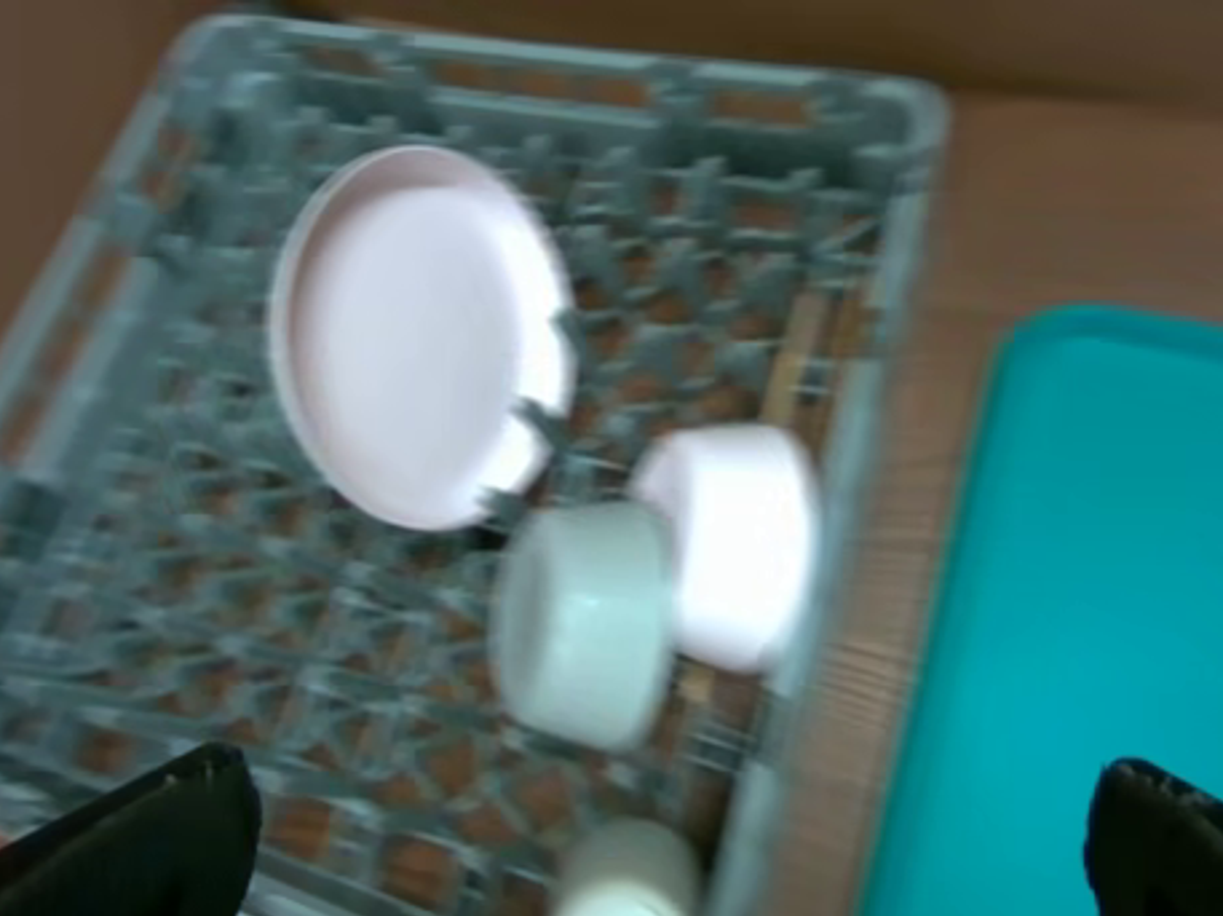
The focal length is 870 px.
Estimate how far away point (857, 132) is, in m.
0.486
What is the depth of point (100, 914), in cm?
7.1
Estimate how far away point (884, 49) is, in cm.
55.8
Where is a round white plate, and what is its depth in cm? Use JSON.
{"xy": [410, 338], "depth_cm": 43.7}
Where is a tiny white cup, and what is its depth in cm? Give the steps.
Location: (627, 898)
Endpoints: (557, 890), (699, 890)
Size in pixels = 699 - 557 = 142 px
Physical size ≈ 5.8 cm
Depth = focal length × physical size / size in pixels = 870 × 5.8 / 142 = 35.5 cm
